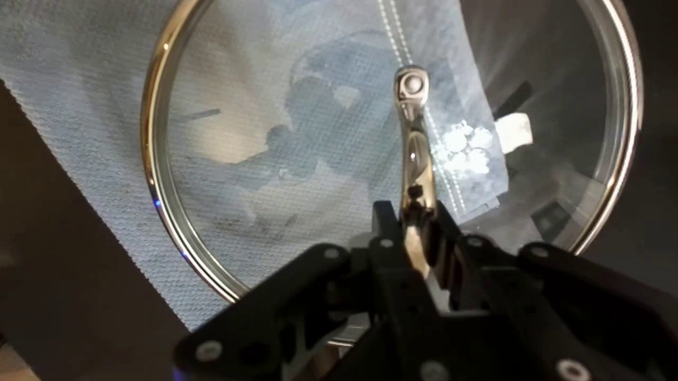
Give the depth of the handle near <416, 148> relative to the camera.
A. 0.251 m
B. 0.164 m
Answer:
B
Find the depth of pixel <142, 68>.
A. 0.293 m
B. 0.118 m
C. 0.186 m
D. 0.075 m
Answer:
A
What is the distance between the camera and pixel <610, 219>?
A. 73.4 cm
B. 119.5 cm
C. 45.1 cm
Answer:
C
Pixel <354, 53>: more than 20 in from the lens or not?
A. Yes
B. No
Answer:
B
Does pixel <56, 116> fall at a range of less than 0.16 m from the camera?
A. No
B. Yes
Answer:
A
